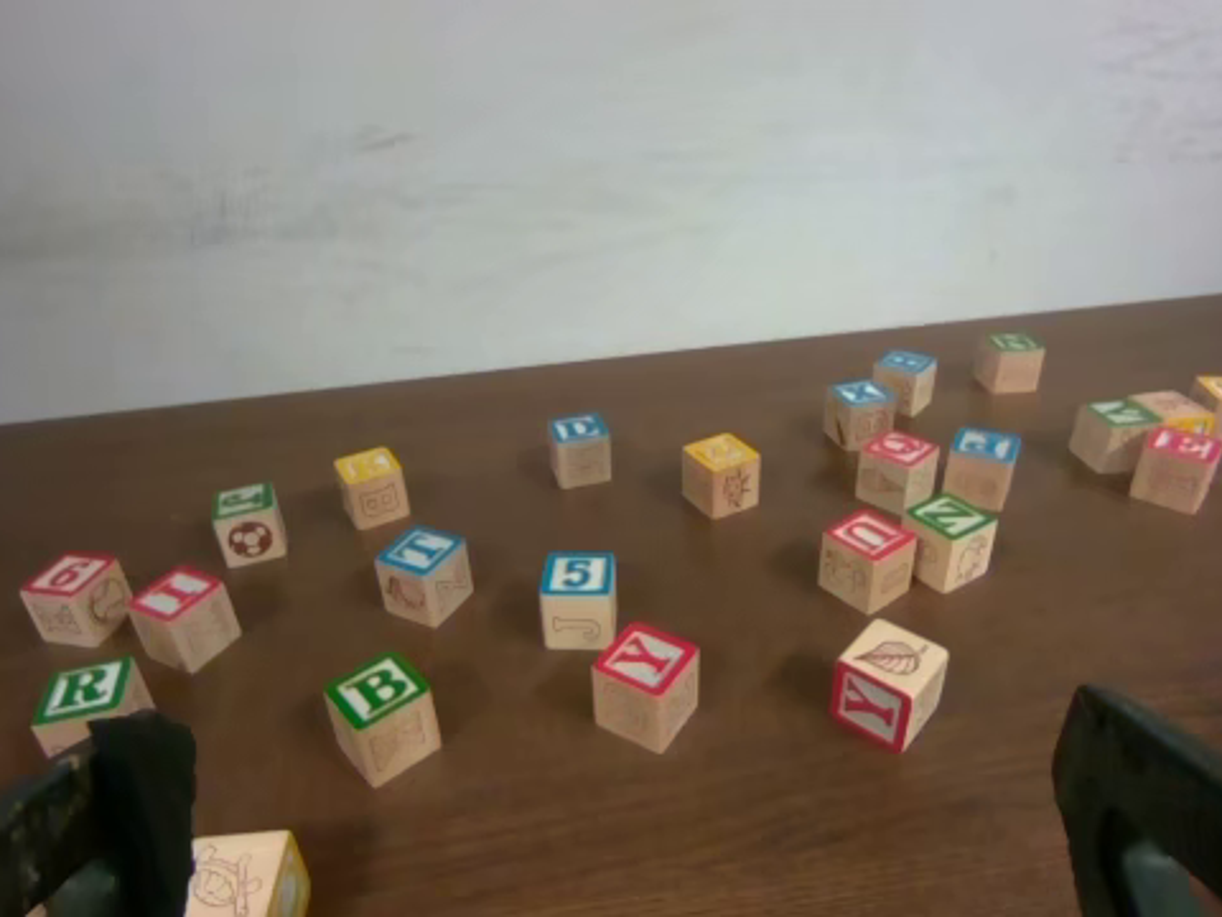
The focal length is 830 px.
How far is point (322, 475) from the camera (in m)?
0.50
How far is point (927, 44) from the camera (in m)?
0.56
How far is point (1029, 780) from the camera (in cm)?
28.6
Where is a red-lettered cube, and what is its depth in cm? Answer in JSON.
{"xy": [1177, 462], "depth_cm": 41.1}
